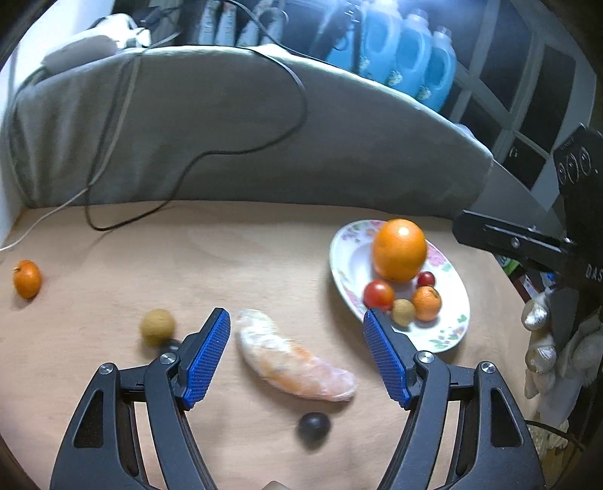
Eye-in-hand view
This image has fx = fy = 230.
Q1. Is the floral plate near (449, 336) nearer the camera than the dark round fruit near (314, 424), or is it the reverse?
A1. Closer: the dark round fruit

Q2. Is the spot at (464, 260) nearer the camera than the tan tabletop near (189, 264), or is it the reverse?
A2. Closer: the tan tabletop near (189, 264)

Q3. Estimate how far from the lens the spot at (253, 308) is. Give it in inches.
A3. Roughly 7.6 inches from the viewpoint.

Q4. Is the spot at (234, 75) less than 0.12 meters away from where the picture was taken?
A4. No.

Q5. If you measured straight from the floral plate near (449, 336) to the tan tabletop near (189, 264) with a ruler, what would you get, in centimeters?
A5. Somewhere around 26.5 centimeters.

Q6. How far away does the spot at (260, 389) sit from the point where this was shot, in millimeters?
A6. Around 146 millimeters.

